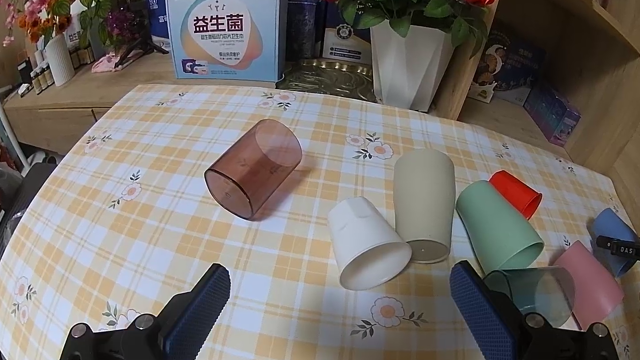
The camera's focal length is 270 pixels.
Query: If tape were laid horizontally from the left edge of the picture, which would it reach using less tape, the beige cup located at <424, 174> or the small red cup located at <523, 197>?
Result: the beige cup
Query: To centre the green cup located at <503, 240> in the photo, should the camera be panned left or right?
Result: right
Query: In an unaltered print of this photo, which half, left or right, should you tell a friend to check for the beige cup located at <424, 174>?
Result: right
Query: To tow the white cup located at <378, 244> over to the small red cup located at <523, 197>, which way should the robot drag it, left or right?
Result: right
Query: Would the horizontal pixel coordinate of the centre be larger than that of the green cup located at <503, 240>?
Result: no
